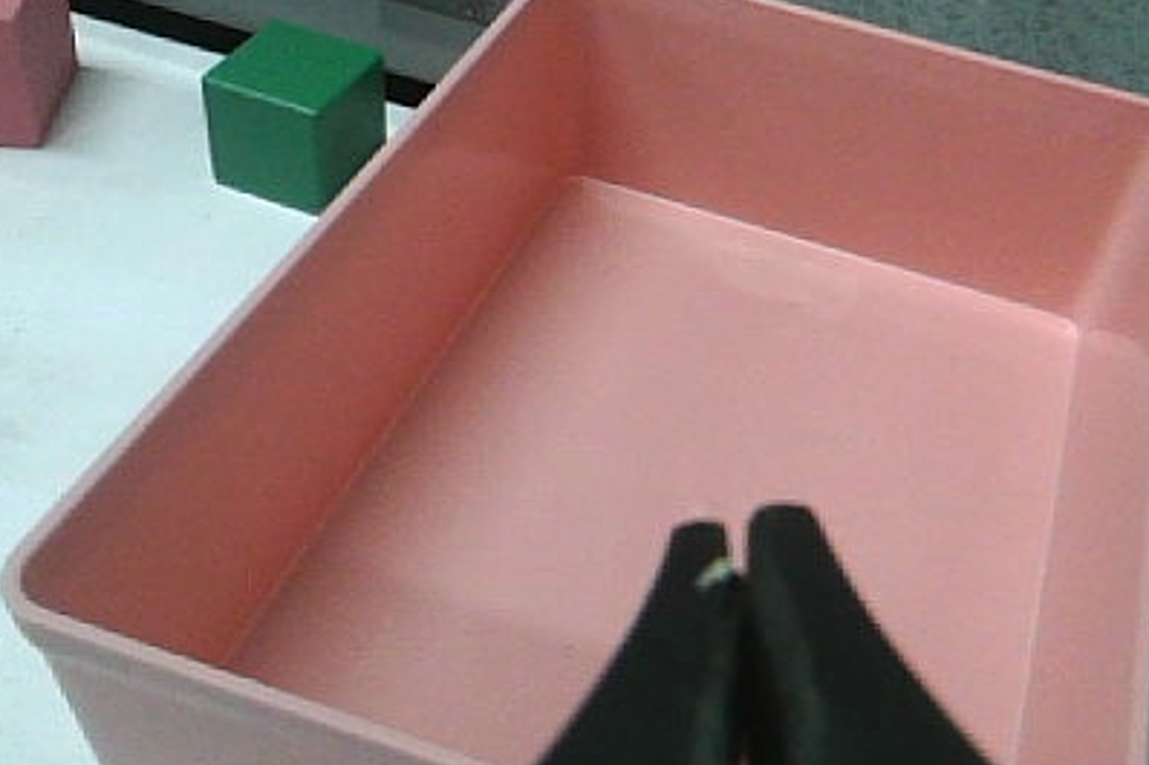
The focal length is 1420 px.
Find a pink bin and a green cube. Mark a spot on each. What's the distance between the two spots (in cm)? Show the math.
Pink bin: at (714, 252), depth ≈ 55.7 cm
Green cube: at (295, 96), depth ≈ 52.6 cm
Difference in the image plane ≈ 16.4 cm
Depth difference = 55.7 − 52.6 = 3.1 cm
Straight-line distance = √(difference in the image plane² + depth difference²) = √(16.4² + 3.1²) = 16.7 cm
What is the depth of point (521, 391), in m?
0.48
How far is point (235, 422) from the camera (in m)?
0.37
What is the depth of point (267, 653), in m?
0.40
